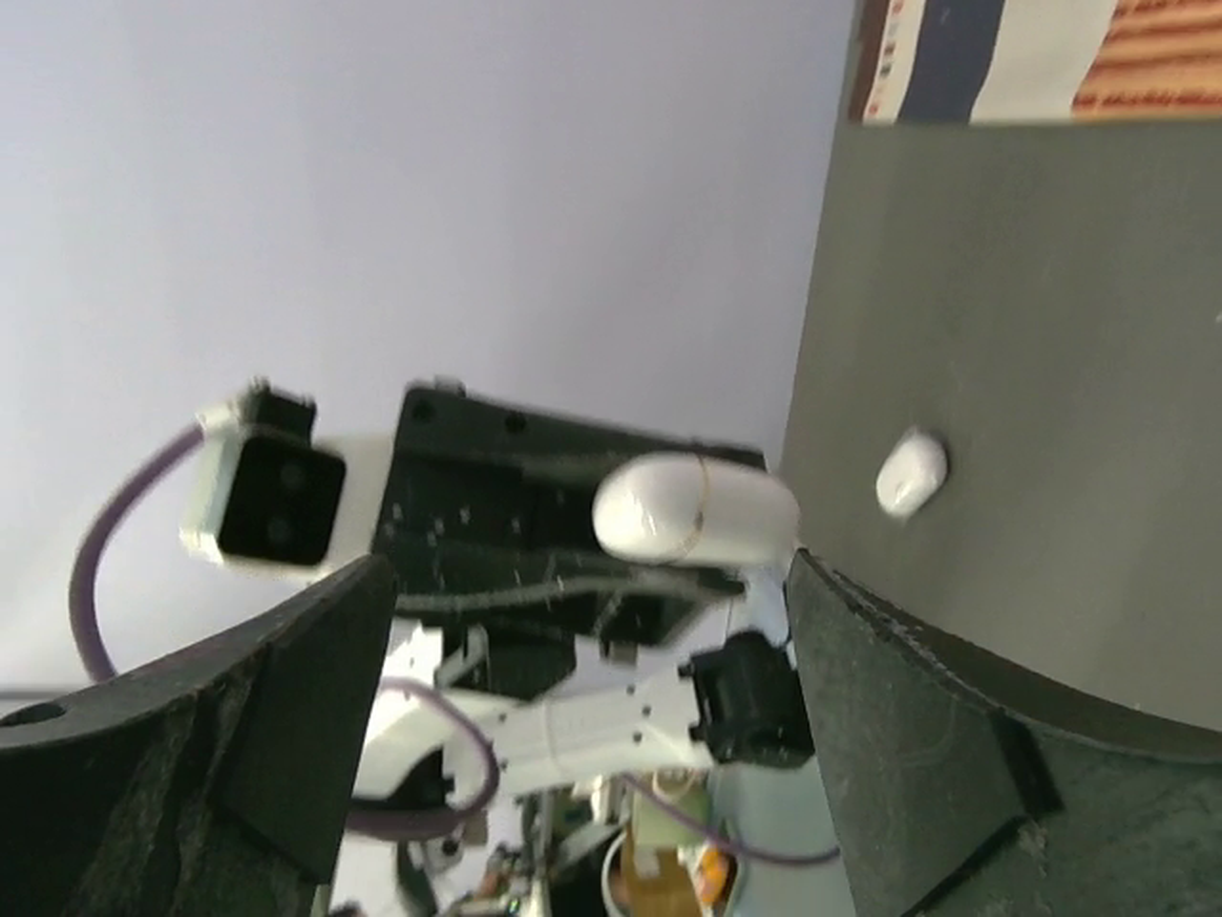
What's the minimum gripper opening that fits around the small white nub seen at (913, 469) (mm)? 39
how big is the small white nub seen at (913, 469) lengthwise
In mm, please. 61
